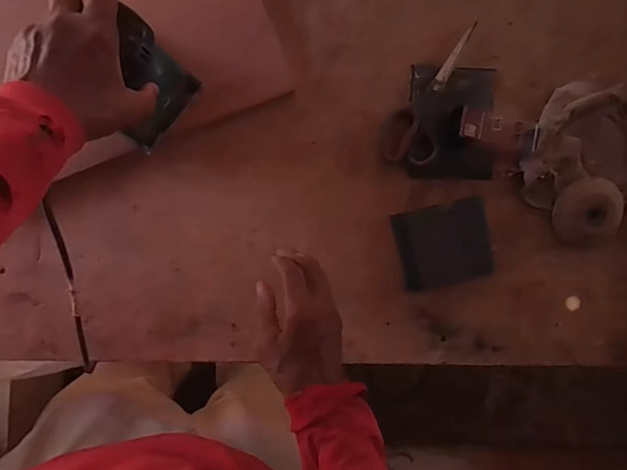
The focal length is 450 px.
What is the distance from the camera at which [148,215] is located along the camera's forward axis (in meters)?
0.540

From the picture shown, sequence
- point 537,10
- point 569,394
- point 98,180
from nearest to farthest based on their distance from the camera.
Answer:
point 98,180 → point 537,10 → point 569,394

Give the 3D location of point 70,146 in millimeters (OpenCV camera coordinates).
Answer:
(-183, -66, 335)

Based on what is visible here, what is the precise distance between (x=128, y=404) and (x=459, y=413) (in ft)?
3.828

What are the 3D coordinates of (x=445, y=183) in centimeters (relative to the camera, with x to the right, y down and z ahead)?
(17.0, -6.7, 57.5)

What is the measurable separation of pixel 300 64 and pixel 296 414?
397 mm

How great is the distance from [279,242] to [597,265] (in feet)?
1.388

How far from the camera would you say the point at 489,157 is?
562 mm

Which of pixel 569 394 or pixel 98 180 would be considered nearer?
pixel 98 180

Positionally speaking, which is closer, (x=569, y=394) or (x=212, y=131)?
(x=212, y=131)

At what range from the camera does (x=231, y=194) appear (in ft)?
1.789

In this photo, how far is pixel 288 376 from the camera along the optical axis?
0.398 metres

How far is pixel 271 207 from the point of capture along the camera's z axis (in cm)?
54.5

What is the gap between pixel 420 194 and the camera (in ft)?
1.889

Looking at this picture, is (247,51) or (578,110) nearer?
(247,51)

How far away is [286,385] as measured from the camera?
39.6cm

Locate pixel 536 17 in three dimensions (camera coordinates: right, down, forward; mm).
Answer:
(288, -281, 576)

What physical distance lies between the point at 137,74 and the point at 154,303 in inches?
10.86

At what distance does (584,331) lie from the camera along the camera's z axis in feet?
1.943

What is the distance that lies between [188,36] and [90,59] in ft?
0.647

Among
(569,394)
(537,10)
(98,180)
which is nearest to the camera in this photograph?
(98,180)

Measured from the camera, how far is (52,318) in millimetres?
544

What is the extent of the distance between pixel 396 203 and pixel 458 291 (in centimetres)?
14.1
